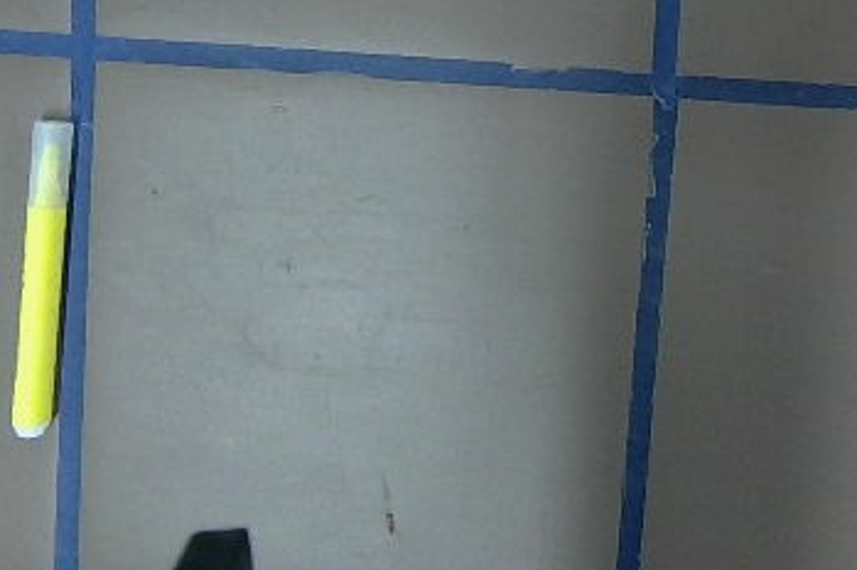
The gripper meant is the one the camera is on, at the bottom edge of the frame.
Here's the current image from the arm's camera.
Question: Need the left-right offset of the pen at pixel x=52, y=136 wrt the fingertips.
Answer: left by 200 mm

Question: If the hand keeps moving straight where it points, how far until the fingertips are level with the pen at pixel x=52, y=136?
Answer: about 310 mm

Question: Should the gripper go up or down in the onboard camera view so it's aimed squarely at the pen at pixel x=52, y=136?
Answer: up

